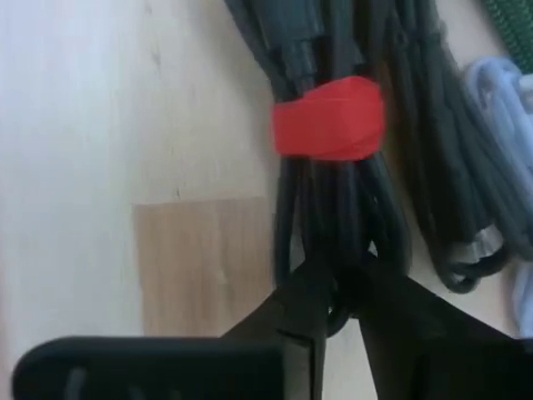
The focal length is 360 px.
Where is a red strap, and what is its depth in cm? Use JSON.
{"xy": [330, 123], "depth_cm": 9.1}
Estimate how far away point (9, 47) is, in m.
0.090
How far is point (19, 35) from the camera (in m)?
0.090
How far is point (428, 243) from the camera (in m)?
0.111
